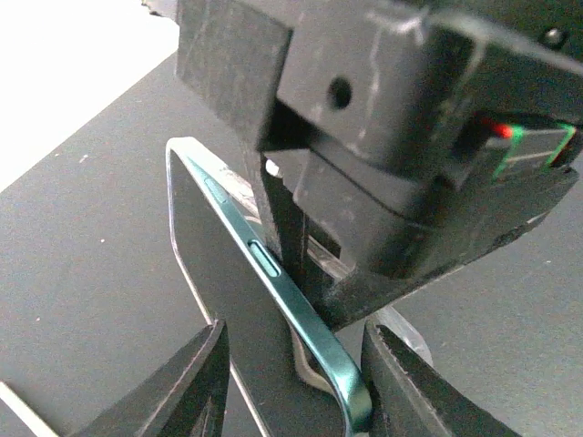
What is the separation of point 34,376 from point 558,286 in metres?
0.38

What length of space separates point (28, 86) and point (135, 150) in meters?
0.17

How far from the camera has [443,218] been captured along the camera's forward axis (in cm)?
3.8

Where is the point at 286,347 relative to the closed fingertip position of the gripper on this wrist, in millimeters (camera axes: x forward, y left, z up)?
(12, 2, -5)

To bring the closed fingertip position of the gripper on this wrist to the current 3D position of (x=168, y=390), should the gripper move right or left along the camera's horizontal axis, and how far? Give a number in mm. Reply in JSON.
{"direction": "left", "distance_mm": 23}

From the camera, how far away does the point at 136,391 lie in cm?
6.2

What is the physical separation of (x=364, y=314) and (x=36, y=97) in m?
0.53

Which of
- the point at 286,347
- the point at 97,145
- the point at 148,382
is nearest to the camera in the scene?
the point at 148,382

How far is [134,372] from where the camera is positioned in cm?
25.4

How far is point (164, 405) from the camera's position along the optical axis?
61 mm

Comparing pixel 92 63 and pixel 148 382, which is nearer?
pixel 148 382

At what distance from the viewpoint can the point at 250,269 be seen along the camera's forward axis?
114 mm

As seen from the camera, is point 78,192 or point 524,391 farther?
point 78,192

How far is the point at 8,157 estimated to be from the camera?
1.497 feet

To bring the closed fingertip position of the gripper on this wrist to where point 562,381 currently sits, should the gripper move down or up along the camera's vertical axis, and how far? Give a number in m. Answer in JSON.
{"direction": "down", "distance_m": 0.047}

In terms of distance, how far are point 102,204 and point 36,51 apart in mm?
223

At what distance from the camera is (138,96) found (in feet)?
1.61

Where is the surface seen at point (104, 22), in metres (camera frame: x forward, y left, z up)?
(0.463, 0.247, 0.260)

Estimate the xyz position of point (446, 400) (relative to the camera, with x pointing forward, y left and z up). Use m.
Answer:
(0.059, -0.026, -0.030)

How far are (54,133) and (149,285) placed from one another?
0.33m

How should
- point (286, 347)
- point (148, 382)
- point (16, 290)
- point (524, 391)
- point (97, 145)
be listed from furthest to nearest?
point (97, 145) > point (16, 290) > point (524, 391) > point (286, 347) > point (148, 382)

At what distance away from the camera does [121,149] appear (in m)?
0.43

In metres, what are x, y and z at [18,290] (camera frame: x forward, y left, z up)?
(0.344, 0.267, -0.068)

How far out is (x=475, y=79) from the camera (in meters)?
0.03

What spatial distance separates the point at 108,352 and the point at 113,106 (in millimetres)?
367

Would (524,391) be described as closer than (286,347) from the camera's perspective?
No

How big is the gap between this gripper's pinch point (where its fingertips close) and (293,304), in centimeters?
1.1
